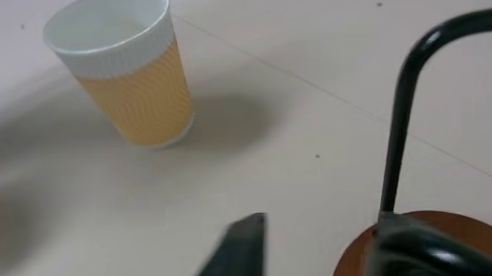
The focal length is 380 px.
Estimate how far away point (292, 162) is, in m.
0.245
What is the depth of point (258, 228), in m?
0.083
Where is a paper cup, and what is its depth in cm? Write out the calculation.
Pixel: (141, 94)
Opposite edges: (78, 80), (179, 58)
Span in the image = √((179 - 78)² + (80 - 58)²) = 103 px
Real span ≈ 6.1 cm
Distance = focal length · real span / span in the image = 380 · 6.1 / 103 = 22.5 cm
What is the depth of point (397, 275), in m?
0.080
